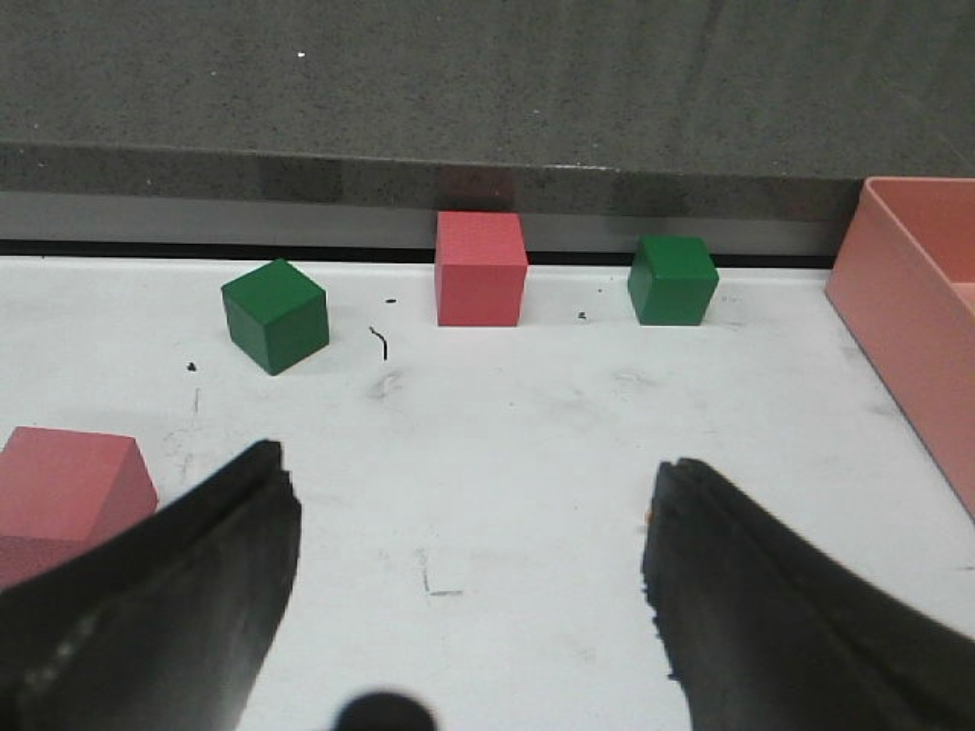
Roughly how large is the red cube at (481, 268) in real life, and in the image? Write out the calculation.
Physical size ≈ 8.1 cm
Opposite edges: (481, 213), (481, 325)
Size in pixels = 325 - 213 = 112 px
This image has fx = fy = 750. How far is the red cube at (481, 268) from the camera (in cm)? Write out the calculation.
Distance = focal length × physical size / size in pixels = 750 × 8.1 / 112 = 54.2 cm
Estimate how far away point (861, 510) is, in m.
0.47
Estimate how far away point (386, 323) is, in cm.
54.2
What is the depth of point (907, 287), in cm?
51.3
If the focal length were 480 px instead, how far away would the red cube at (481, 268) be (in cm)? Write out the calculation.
Distance = focal length × physical size / size in pixels = 480 × 8.1 / 112 = 34.7 cm
